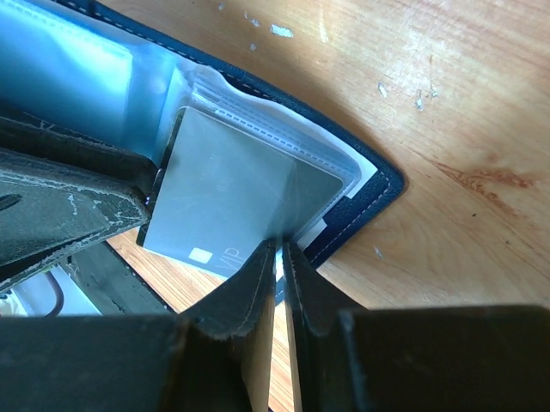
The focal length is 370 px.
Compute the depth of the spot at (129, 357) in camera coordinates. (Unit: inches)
1.3 in

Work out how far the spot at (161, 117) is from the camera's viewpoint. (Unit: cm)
12.5 cm

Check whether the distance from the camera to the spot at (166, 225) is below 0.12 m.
no

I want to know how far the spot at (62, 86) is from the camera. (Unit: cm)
11.3 cm

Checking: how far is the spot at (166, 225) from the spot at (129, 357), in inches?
4.6 in

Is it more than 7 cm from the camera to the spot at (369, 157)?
yes

